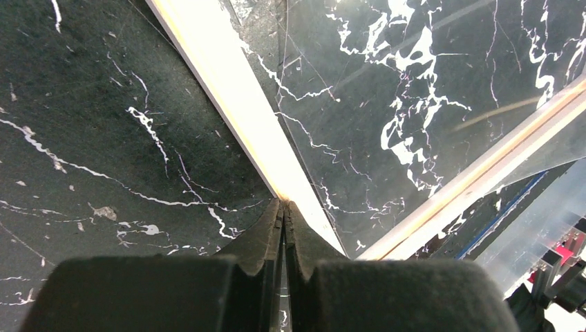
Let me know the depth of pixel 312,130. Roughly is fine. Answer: About 6 in
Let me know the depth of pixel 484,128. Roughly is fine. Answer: About 10 in
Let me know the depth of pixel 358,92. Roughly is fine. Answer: About 6 in
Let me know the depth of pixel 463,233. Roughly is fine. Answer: About 14 in
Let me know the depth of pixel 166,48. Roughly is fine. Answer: About 4 in
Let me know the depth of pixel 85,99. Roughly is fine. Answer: About 4 in
